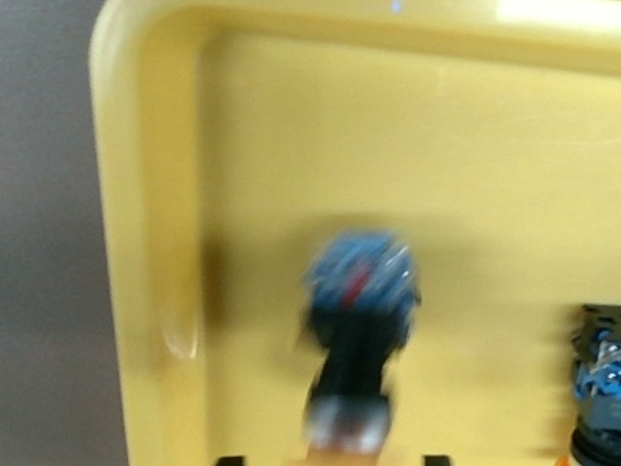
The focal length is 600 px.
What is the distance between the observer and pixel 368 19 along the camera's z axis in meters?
0.18

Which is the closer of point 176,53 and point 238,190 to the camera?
point 176,53

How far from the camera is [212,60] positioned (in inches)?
8.37

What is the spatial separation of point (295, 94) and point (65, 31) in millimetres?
81

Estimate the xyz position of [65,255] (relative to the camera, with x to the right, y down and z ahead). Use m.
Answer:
(-0.098, 0.009, 0.252)

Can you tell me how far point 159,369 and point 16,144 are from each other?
0.330 ft

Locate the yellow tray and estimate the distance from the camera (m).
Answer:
(153, 205), 0.217 m

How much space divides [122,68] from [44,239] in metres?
0.09

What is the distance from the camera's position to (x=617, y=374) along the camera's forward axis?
0.20 meters

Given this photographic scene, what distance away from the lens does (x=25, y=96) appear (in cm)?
22.9

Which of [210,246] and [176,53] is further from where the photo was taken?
[210,246]

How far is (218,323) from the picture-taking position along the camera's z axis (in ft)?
0.83

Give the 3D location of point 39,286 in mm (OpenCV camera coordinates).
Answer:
(-112, 23, 260)

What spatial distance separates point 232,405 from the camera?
26.9cm

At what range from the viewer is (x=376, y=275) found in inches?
8.22

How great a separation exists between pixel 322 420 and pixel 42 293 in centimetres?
13.3

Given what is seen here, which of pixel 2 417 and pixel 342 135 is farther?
pixel 2 417

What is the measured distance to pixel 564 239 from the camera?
0.710ft

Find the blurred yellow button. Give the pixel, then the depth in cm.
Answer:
(354,341), 20.8 cm
